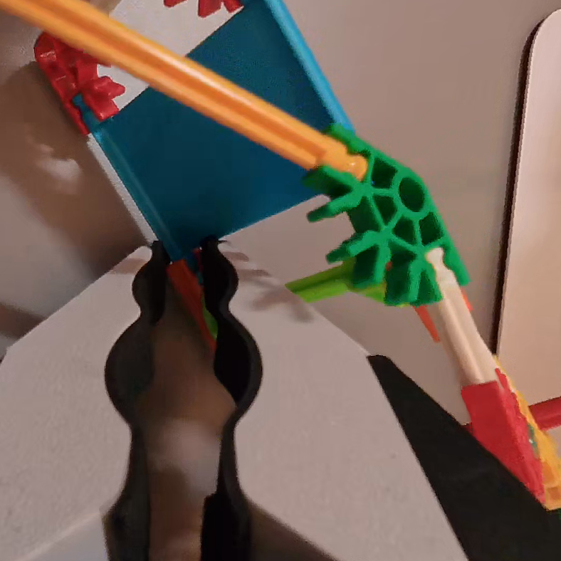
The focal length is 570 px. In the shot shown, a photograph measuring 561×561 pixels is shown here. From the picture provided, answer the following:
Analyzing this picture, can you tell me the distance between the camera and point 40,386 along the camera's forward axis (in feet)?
0.271

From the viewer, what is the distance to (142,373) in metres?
0.101

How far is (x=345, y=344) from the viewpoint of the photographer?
0.100 metres

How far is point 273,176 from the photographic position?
12.5 centimetres

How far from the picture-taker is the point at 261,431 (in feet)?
0.266

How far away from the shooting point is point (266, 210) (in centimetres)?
12.9
